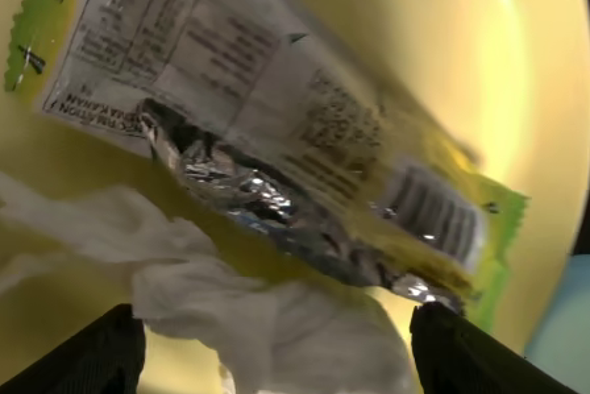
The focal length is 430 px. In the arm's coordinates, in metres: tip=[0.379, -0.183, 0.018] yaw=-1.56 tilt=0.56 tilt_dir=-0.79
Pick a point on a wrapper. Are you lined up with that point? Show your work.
Wrapper: pixel (173, 56)
Spot straight below the gripper: (270, 326)
Offset right in the image ≈ -0.020 m
Offset up in the image ≈ 0.057 m
Image right, in the arm's axes = (cos(yaw), sin(yaw)) = (cos(-1.56), sin(-1.56)) = (0.011, -1.000)
Image up, in the arm's axes = (-sin(yaw), cos(yaw)) = (1.000, 0.011)
Move = offset right × image right + offset up × image up = -0.020 × (0.011, -1.000) + 0.057 × (1.000, 0.011) = (0.057, 0.021) m
Goal = tip + move = (0.379, -0.183) + (0.057, 0.021) = (0.436, -0.162) m
Length of the move = √(0.057² + 0.021²) = 0.061 m
Lined up (within 0.02 m)? 0.061 ≥ 0.02, so no
